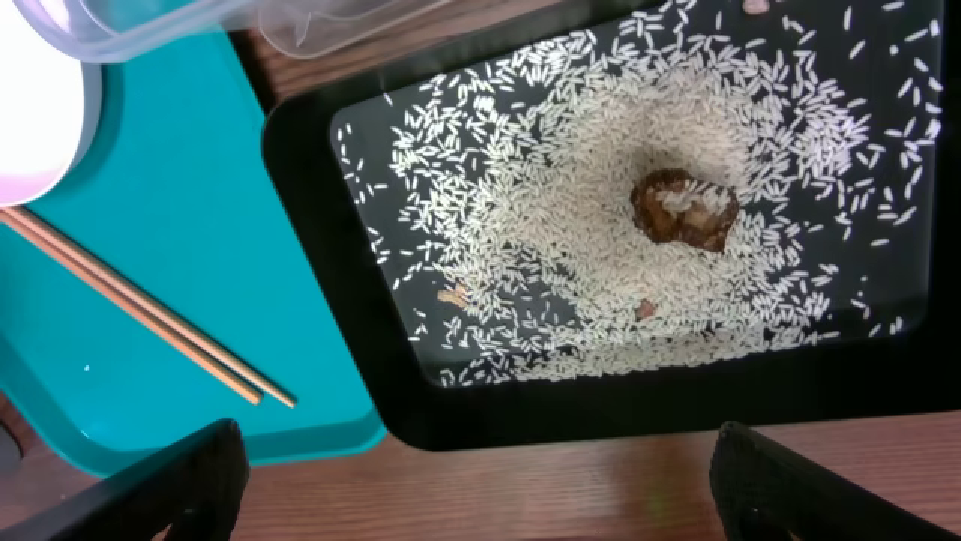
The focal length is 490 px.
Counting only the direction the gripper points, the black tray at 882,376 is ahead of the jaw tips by 4.2 in.
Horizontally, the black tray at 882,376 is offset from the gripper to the right.
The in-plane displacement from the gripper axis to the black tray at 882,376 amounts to 7.2 in to the right and 2.5 in down.
